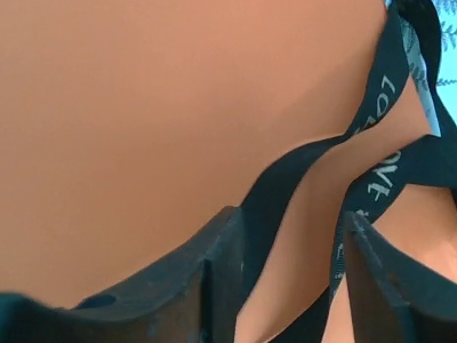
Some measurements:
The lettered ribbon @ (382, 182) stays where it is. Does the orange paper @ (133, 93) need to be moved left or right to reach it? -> right
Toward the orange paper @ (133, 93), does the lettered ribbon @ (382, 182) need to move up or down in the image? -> up
